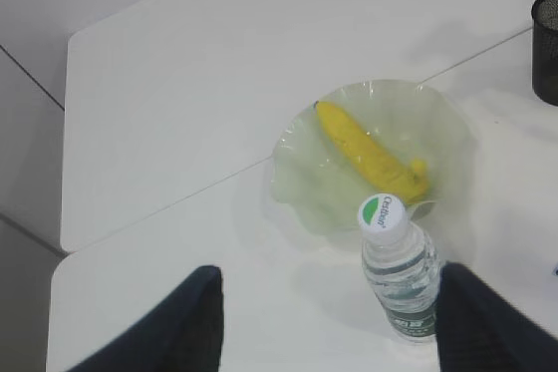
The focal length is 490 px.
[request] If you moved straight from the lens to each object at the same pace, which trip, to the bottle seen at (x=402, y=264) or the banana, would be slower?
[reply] the banana
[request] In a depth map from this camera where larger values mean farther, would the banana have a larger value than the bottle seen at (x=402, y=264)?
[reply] yes
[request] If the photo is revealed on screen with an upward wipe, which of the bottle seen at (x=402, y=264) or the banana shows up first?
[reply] the bottle
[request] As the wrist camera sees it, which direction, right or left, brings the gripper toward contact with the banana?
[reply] right
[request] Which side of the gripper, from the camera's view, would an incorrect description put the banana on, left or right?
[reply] left
